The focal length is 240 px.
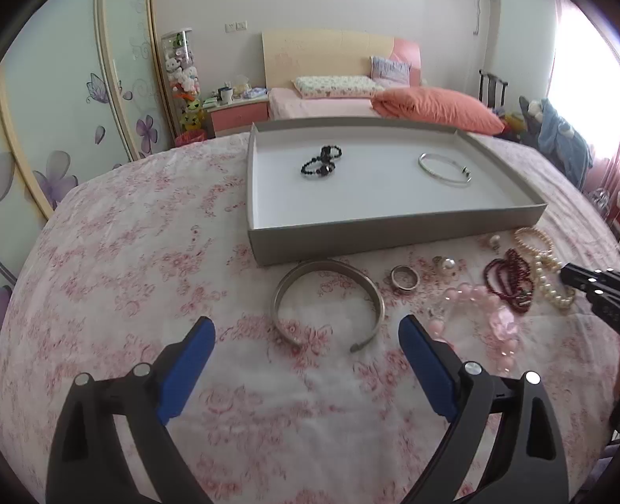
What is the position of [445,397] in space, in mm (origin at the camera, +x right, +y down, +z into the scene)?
(46, 49, 62)

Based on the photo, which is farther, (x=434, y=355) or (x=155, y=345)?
(x=155, y=345)

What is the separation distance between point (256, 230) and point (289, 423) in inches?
4.36

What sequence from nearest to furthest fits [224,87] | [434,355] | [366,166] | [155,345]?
[434,355] → [155,345] → [366,166] → [224,87]

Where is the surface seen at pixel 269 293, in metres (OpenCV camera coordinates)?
(-0.026, 0.027, 0.155)

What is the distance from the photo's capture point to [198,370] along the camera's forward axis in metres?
0.086

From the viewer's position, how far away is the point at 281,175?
244mm

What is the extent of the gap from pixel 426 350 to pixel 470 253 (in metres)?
0.136

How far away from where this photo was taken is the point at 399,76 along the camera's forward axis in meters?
1.660

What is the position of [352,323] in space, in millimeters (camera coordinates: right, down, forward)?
(26, 43, 141)

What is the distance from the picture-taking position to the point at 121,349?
12.0 cm

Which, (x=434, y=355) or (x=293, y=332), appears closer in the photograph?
(x=434, y=355)

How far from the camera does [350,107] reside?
1351 millimetres

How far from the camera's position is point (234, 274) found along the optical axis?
16.5 centimetres

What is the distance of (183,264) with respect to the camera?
0.171 m

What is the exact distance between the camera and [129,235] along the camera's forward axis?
194 mm

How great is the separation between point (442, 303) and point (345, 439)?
10.4 cm

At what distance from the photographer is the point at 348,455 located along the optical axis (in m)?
0.090

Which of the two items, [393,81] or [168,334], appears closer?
[168,334]

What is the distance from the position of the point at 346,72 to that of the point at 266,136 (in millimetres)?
2050

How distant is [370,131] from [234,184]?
202 millimetres

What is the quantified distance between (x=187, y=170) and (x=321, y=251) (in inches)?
8.71

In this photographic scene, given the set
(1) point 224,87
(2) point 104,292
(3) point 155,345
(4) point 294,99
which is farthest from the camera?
(1) point 224,87
